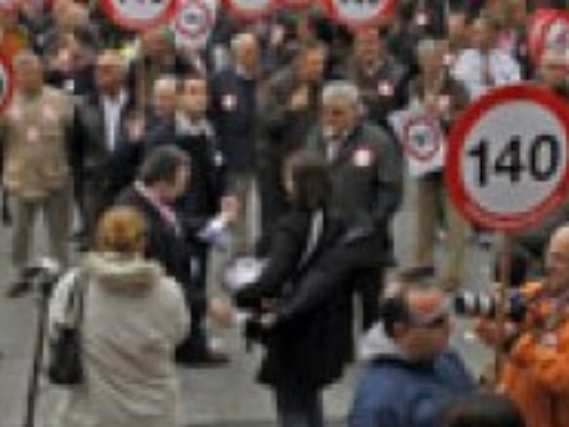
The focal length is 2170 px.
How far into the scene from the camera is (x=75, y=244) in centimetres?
1503

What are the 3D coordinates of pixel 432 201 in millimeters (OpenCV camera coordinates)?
(970, -81, 14278)

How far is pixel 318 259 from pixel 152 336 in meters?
1.33

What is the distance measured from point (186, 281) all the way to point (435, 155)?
9.15ft

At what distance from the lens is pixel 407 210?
1666cm

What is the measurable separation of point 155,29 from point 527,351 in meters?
8.10

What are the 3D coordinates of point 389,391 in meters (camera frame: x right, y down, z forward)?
(0.34, 0.57, 6.98)

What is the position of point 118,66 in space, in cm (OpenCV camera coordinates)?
(-104, -92, 1358)

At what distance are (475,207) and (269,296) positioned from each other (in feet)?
4.81

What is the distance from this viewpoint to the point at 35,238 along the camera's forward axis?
1594cm

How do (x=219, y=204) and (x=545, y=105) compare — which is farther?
(x=219, y=204)

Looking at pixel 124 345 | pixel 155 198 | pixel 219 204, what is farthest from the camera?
pixel 219 204

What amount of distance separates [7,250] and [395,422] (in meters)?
8.73

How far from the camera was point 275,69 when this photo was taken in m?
15.5

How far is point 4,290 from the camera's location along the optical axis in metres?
14.2

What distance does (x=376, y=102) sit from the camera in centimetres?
1442

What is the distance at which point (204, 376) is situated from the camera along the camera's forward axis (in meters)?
12.1

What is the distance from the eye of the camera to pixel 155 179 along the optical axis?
9.84 metres

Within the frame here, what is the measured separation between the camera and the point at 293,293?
936 centimetres

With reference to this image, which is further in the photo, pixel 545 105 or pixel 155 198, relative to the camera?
pixel 155 198

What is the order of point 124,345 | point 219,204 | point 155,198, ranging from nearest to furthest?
point 124,345
point 155,198
point 219,204

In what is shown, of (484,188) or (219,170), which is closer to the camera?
(484,188)

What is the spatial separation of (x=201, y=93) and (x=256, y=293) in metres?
3.13
